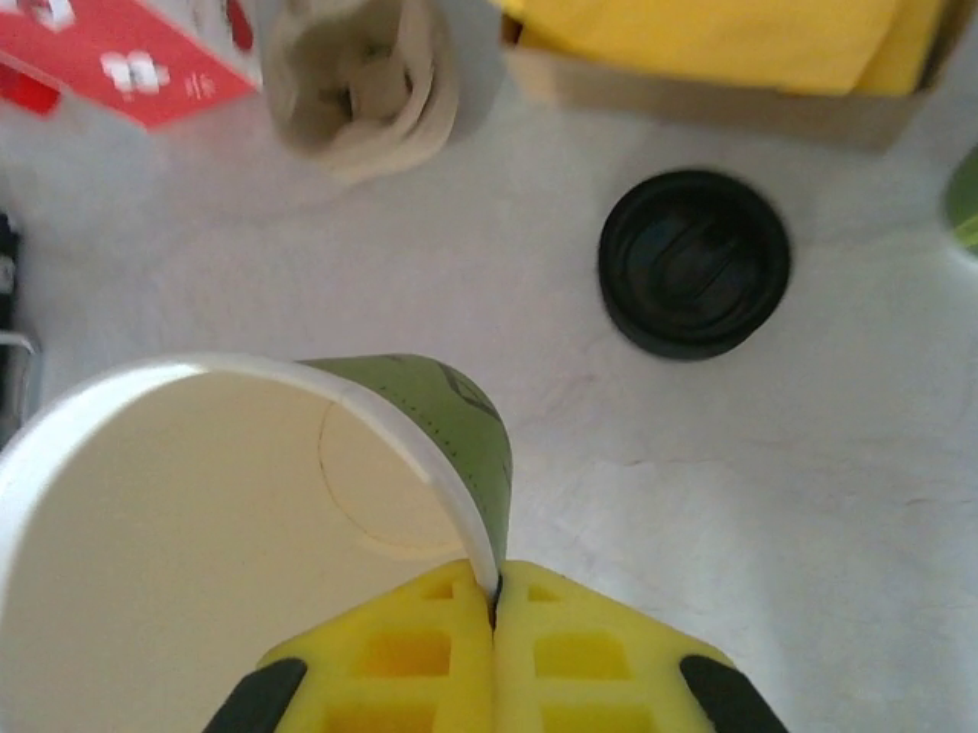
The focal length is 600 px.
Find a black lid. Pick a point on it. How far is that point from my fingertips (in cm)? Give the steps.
Where the fingertips would meet: pixel (491, 594), depth: about 9.3 cm
Black lid: pixel (694, 258), depth: about 30.9 cm
Forward = object depth - fingertip depth = 30.9 - 9.3 = 21.6 cm
Right of the fingertips: about 10.8 cm
Down from the fingertips: about -9.2 cm
Distance = sqrt(forward^2 + right^2 + down^2) = sqrt(21.6^2 + 10.8^2 + (-9.2)^2) = 25.8 cm
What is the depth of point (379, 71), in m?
0.37
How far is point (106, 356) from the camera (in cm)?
47.2
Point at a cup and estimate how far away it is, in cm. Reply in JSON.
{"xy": [205, 504], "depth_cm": 13.1}
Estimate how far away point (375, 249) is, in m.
0.40
